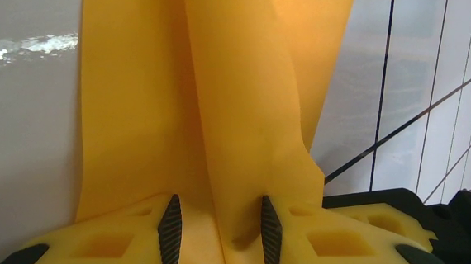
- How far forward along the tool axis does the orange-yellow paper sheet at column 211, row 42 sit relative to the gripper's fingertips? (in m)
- Roughly 0.006 metres.
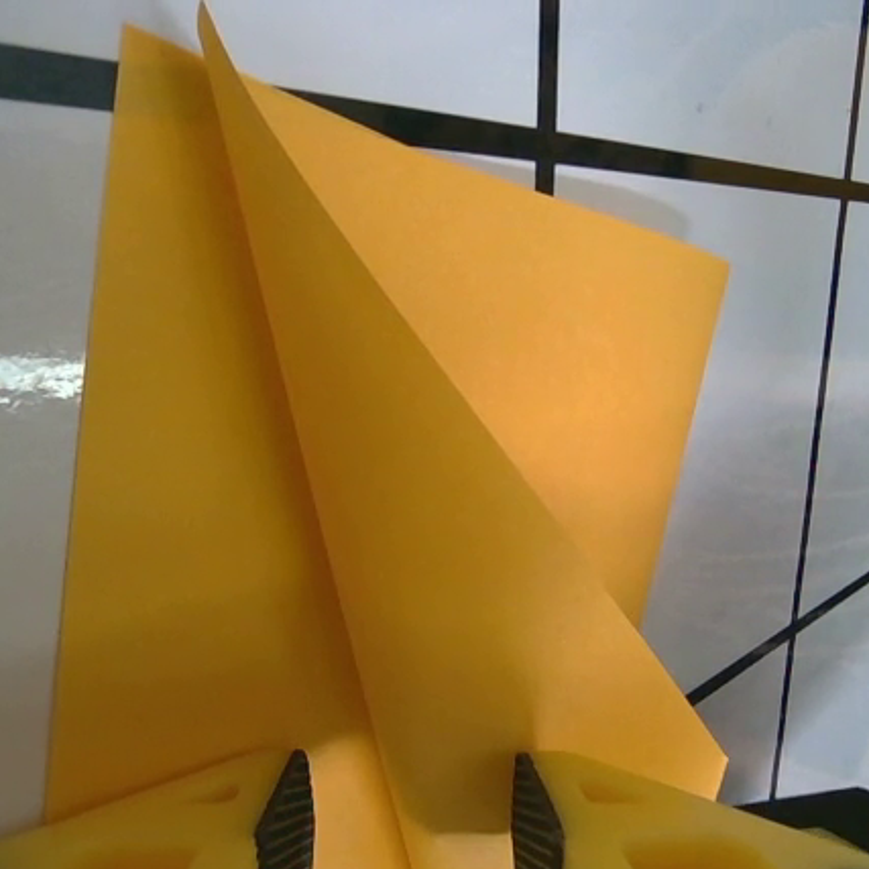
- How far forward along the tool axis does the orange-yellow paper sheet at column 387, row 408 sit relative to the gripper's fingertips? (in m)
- Roughly 0.006 metres.
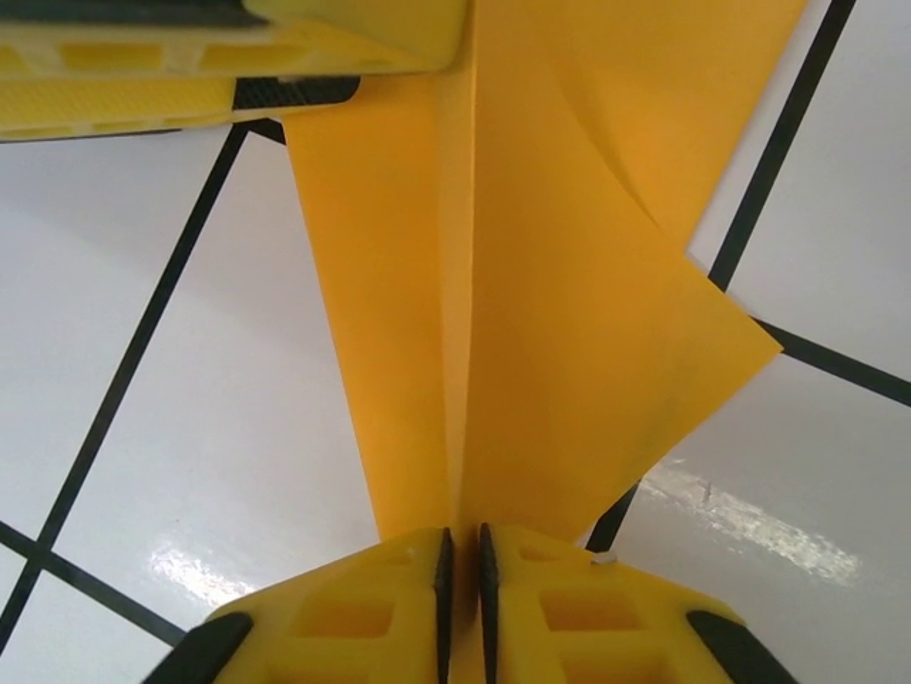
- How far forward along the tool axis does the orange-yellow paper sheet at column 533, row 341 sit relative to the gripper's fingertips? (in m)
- Roughly 0.019 metres.
